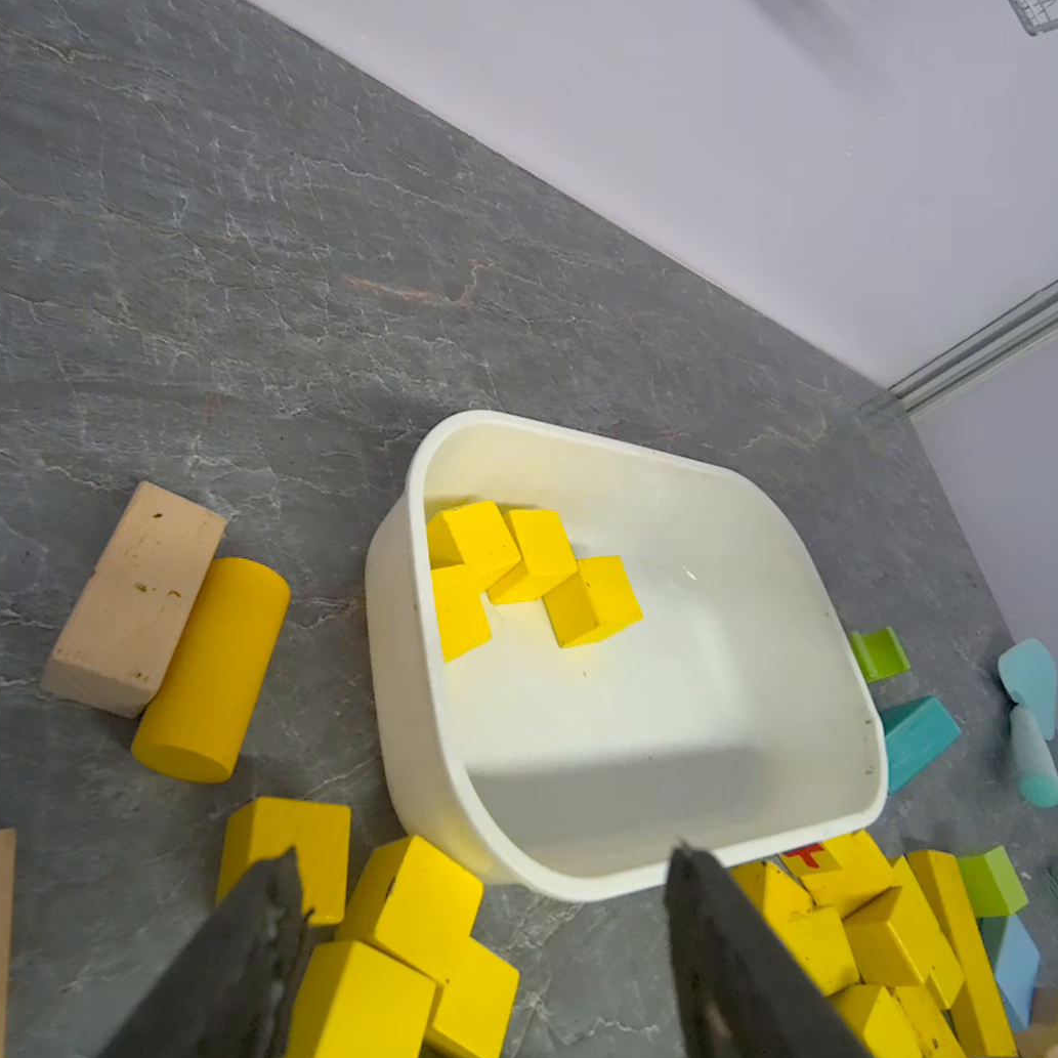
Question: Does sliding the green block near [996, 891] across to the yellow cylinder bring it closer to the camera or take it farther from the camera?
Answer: closer

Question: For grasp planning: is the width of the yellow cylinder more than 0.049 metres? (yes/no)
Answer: No.

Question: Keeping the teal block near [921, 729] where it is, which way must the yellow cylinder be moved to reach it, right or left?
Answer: right

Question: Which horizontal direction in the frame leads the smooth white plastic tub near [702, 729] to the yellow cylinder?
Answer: left

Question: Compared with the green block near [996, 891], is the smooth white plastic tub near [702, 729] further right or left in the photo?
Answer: left

